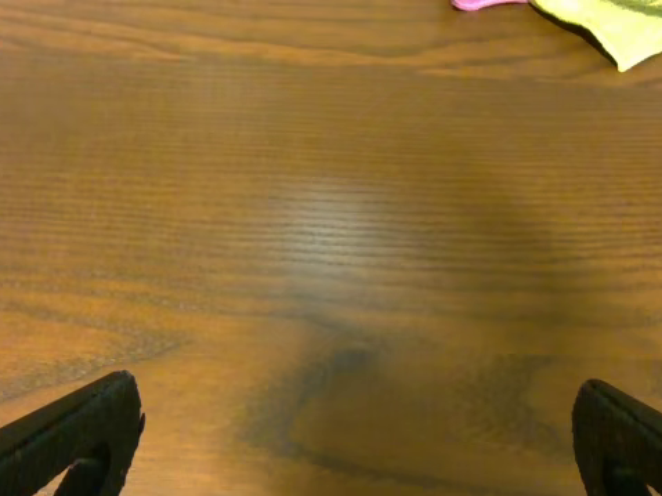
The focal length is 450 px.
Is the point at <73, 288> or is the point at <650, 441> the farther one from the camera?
The point at <73, 288>

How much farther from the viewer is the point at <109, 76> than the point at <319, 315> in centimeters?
7.2cm

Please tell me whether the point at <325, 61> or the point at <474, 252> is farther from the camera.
The point at <325, 61>

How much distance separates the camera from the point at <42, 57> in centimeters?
27.8cm

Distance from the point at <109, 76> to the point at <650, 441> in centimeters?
30.2cm

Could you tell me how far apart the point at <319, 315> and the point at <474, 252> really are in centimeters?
8.2cm

